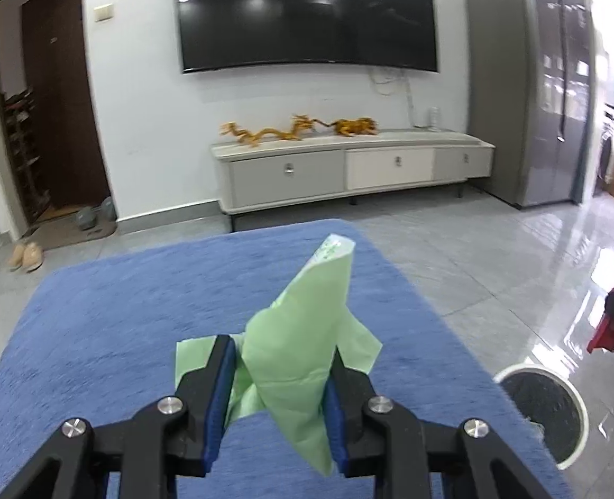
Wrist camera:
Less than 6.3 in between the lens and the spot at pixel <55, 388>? no
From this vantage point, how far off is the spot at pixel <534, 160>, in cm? Close to 170.8 cm.
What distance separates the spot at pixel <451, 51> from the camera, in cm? 181.4 cm.
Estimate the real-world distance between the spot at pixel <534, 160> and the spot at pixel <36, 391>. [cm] Close to 245.7 cm.
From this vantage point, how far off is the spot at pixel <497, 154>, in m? It's about 1.943 m away.
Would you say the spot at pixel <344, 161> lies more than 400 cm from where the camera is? no
